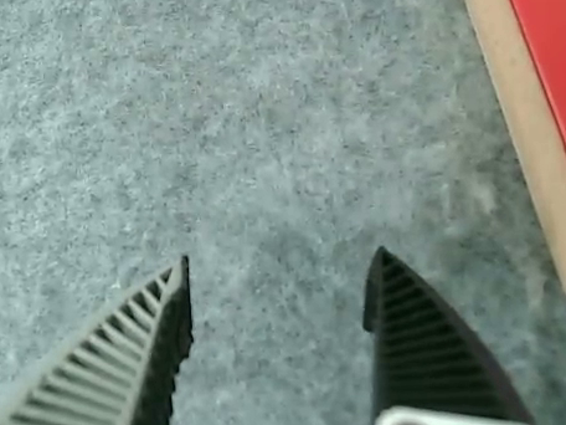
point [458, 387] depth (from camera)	93mm
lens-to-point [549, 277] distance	151mm
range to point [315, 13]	185mm
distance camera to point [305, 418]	153mm
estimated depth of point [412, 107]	170mm
